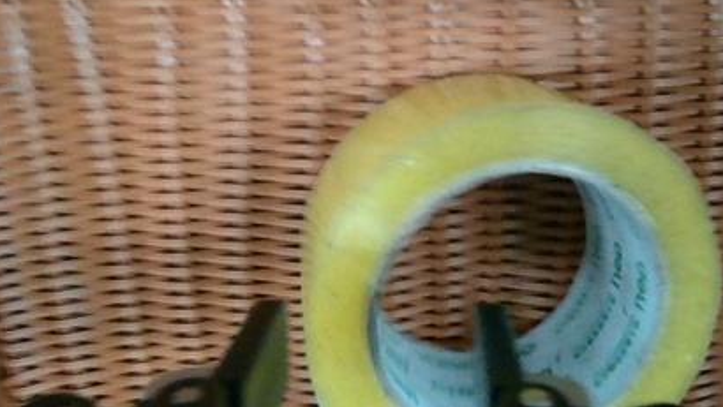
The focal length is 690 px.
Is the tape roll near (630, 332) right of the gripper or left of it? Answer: right
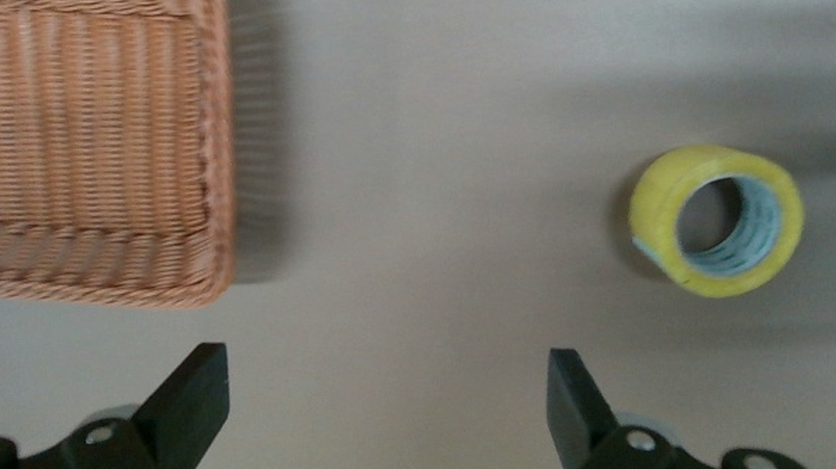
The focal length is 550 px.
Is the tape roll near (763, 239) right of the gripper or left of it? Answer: right
